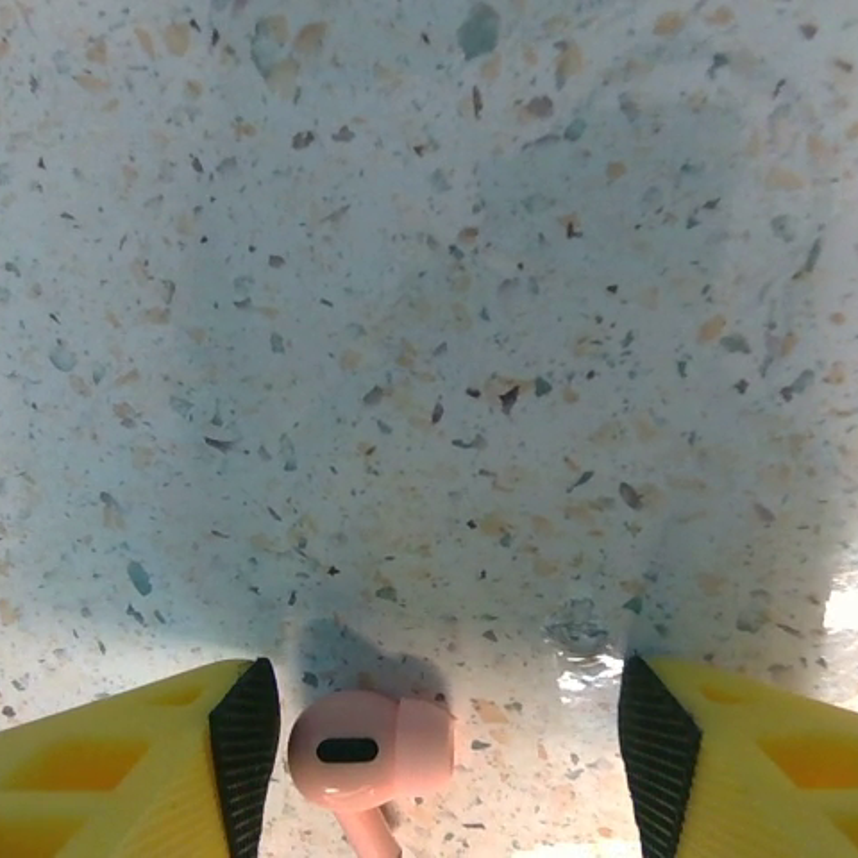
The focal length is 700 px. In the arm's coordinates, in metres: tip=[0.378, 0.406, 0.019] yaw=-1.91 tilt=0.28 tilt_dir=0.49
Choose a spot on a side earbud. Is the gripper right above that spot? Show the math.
Side earbud: at (365, 749)
Going straight down, the gripper lands at: (454, 674)
Error right in the picture: about -0.010 m
Error up in the picture: about -0.006 m
Picture right, in the arm's axes = (cos(yaw), sin(yaw)) = (cos(-1.91), sin(-1.91)) = (-0.333, -0.943)
Picture up, in the arm's axes = (-sin(yaw), cos(yaw)) = (0.943, -0.333)
Move = error right * picture right + error up * picture up = -0.010 * (-0.333, -0.943) + (-0.006) * (0.943, -0.333) = (-0.002, 0.011) m
Goal = tip + move = (0.378, 0.406) + (-0.002, 0.011) = (0.376, 0.417) m
Length of the move = sqrt((-0.002)^2 + 0.011^2) = 0.011 m
Lined up (within 0.02 m)? 0.011 < 0.02, so yes
